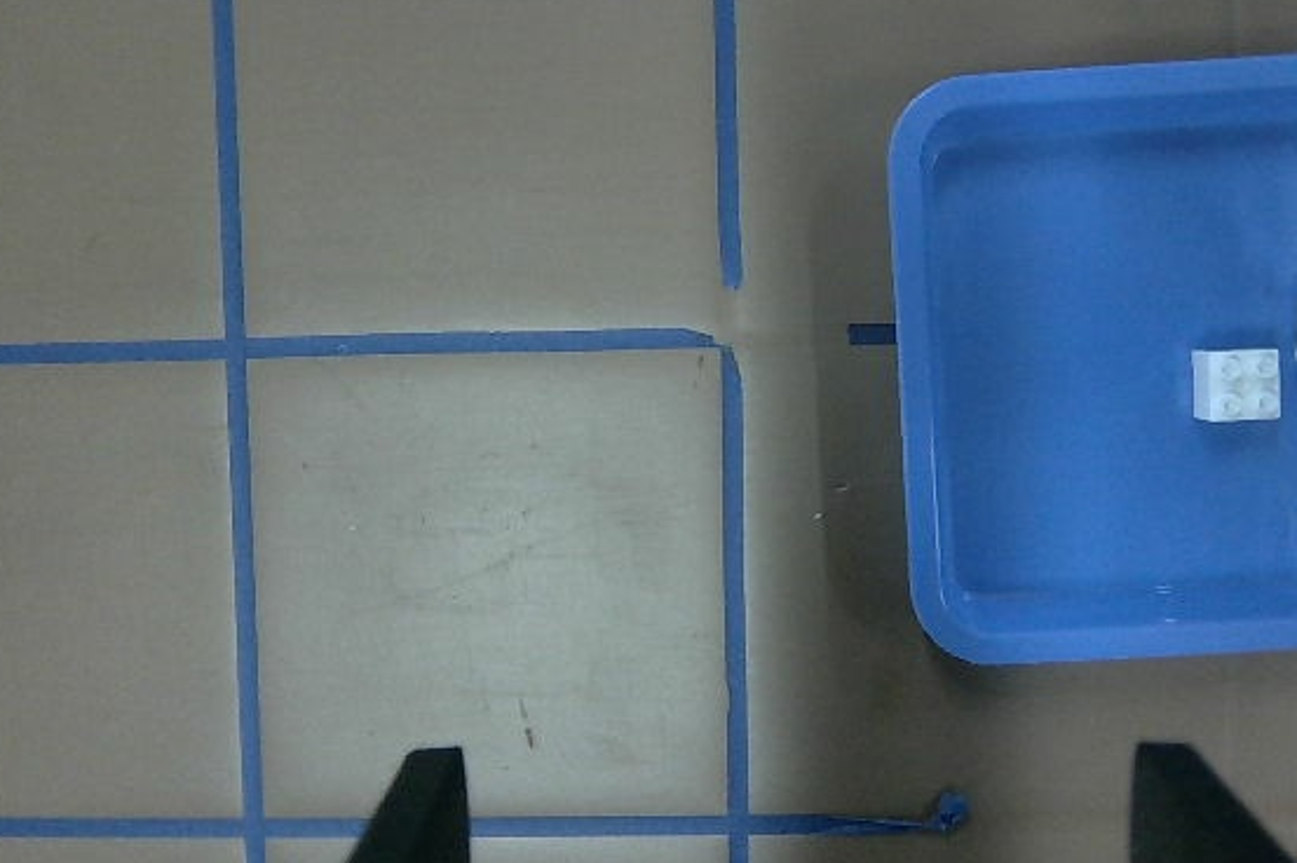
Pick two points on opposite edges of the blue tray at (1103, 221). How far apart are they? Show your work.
Physical span ≈ 26.5 cm
Opposite edges: (1174, 63), (1205, 651)
Span in pixels = √((1205 - 1174)² + (651 - 63)²) = 589 px
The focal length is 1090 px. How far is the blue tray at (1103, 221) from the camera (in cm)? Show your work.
Distance = focal length · physical span / span in pixels = 1090 · 26.5 / 589 = 49.0 cm
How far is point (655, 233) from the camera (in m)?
0.53
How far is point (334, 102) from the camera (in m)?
0.53
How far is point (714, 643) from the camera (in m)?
0.54
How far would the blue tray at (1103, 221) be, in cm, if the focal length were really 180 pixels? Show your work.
Distance = focal length · physical span / span in pixels = 180 · 26.5 / 589 = 8.1 cm
